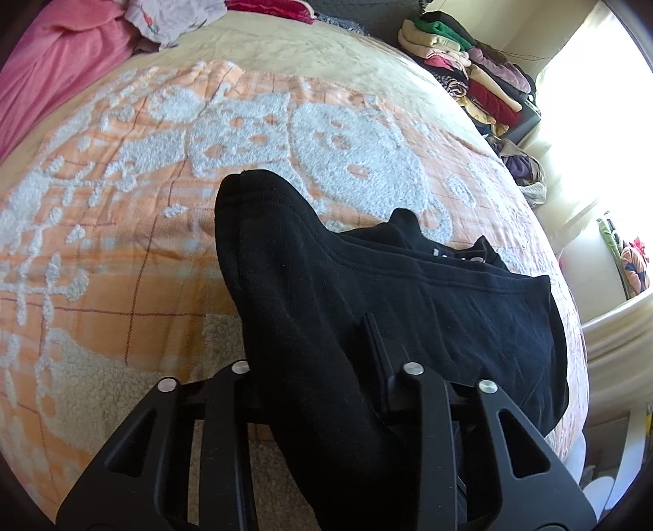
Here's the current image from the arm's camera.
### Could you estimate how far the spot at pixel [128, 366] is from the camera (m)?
0.10 meters

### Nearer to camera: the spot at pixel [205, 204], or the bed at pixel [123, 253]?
the bed at pixel [123, 253]

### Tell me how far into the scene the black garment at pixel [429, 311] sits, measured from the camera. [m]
0.17 meters

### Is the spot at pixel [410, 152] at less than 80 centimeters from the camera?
yes

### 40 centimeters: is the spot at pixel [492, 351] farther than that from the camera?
no

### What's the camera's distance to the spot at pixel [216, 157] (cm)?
20 centimeters

